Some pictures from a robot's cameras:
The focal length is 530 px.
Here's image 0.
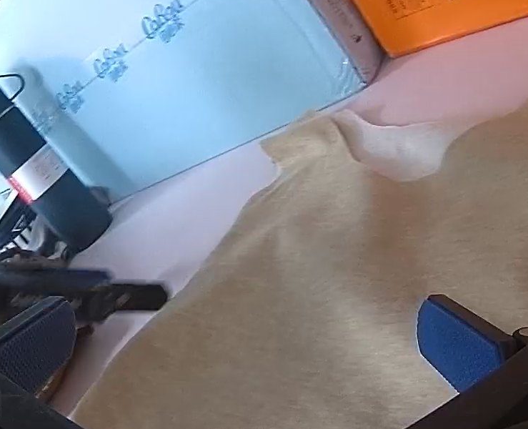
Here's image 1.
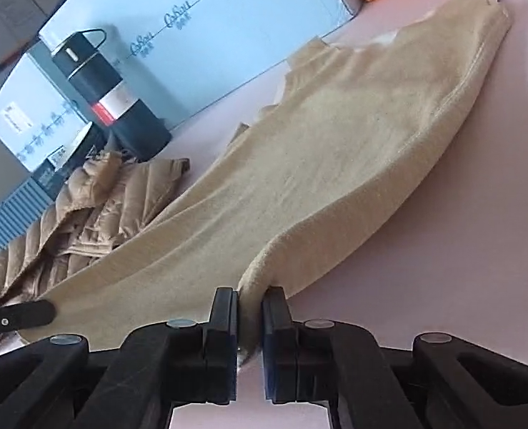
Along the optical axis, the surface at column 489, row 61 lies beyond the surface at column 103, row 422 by 10 inches.
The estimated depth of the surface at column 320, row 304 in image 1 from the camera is 10 inches.
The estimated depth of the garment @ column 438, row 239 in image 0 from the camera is 9 inches.
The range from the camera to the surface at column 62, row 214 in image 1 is 25 inches.
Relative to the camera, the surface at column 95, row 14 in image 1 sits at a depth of 30 inches.
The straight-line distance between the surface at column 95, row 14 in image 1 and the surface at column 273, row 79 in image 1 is 12 inches.
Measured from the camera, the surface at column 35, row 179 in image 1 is 39 inches away.
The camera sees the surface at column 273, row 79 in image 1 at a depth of 27 inches.
